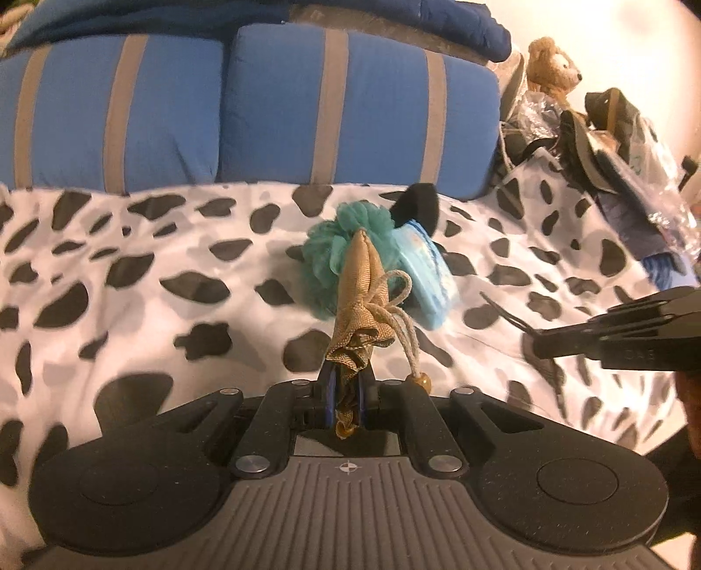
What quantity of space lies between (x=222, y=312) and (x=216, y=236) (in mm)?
140

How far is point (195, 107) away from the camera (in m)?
0.460

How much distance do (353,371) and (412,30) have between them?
758mm

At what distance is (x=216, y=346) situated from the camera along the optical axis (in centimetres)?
29.1

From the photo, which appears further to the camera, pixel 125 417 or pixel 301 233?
pixel 301 233

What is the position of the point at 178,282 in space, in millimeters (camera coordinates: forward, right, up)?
(345, -197, 11)

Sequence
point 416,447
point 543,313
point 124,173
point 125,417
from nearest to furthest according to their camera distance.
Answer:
point 416,447
point 125,417
point 543,313
point 124,173

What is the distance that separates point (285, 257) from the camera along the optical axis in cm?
44.0

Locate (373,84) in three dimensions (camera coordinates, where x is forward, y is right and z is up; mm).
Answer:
(520, 48, 389)

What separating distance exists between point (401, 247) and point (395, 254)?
2.1cm

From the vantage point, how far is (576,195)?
54.4 centimetres

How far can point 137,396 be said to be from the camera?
0.229m

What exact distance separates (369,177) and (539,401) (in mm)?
491

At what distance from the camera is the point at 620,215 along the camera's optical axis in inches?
19.44

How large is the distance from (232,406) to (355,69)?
61.0 cm

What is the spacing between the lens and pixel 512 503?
42 mm

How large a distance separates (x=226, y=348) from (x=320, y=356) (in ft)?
0.303

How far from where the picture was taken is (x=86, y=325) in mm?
274

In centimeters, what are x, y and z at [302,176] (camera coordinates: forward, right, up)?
(57.2, -8.4, 21.5)

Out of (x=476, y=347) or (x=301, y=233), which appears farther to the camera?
(x=301, y=233)

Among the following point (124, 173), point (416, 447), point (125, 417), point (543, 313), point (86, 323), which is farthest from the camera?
point (124, 173)

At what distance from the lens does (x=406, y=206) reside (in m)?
0.432

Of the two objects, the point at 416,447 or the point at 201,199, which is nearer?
the point at 416,447
